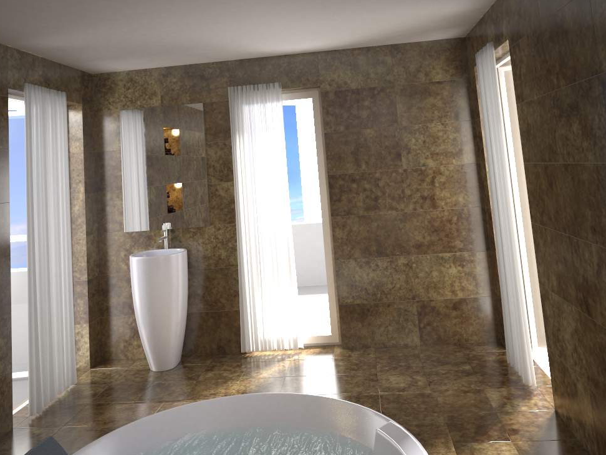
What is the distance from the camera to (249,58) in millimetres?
4568

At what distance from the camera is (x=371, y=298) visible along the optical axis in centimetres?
470

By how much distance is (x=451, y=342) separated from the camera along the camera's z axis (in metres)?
4.68

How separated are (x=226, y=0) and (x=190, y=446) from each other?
244cm

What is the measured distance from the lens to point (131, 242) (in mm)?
4862

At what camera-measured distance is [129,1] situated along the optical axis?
281 cm

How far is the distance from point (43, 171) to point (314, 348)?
259cm

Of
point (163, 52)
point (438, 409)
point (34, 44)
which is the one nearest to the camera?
point (438, 409)

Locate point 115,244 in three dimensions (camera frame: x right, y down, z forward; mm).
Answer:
(-1649, 137, 4879)

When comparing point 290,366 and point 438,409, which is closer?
point 438,409

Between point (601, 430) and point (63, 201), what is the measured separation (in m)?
3.72

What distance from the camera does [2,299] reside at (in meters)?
3.64

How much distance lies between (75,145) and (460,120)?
3296mm

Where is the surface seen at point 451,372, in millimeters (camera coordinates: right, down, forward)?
(1040, 983, 4117)

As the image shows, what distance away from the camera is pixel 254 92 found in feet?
15.1

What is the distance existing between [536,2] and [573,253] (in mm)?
1280

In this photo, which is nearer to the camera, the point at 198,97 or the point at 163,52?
the point at 163,52

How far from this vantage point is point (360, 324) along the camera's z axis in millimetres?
4735

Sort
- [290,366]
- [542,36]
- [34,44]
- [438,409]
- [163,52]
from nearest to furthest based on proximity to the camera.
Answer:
[542,36] < [438,409] < [34,44] < [163,52] < [290,366]

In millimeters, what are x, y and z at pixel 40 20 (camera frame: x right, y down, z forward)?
(-1572, -1211, 3024)

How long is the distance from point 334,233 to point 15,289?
2.69 meters

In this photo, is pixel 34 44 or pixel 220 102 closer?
pixel 34 44

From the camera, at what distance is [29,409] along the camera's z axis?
154 inches
